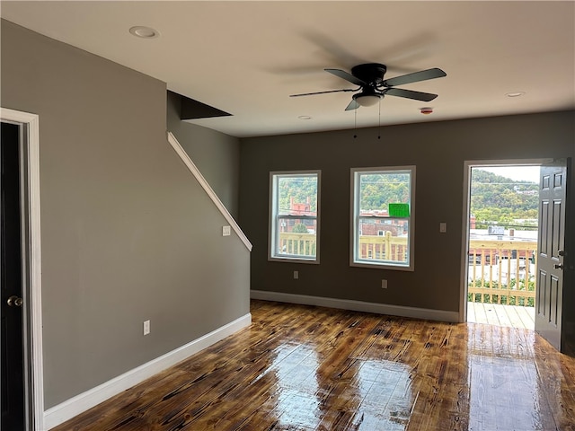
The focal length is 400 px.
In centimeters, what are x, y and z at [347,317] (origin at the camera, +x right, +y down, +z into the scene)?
(79, 135, 534)

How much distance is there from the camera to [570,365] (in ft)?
12.4

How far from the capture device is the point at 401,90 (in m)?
3.09

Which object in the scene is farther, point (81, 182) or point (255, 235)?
point (255, 235)

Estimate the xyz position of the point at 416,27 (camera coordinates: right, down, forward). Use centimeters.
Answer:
(78, -113, 242)

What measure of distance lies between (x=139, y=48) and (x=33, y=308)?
6.06 feet

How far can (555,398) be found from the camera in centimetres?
311

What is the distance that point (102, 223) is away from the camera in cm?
299

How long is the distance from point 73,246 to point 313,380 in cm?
215

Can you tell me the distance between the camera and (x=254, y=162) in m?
6.40

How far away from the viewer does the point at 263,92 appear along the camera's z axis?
389 centimetres

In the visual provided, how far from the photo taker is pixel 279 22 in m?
2.38

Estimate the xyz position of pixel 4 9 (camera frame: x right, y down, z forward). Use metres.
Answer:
(-1.56, -1.14, 2.22)

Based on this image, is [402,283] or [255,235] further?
[255,235]

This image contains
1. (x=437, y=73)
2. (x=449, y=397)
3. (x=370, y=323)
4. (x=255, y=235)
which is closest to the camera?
(x=437, y=73)

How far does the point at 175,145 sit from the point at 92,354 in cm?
185

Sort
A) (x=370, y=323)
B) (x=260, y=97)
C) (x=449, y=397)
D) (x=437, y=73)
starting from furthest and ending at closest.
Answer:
(x=370, y=323) > (x=260, y=97) > (x=449, y=397) > (x=437, y=73)

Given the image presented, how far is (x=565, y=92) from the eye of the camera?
3.75m

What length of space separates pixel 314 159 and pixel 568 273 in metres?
3.41

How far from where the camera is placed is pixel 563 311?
4.07m

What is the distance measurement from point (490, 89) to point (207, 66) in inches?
99.8

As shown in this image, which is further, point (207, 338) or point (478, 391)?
point (207, 338)

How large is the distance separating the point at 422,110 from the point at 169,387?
3.81 m
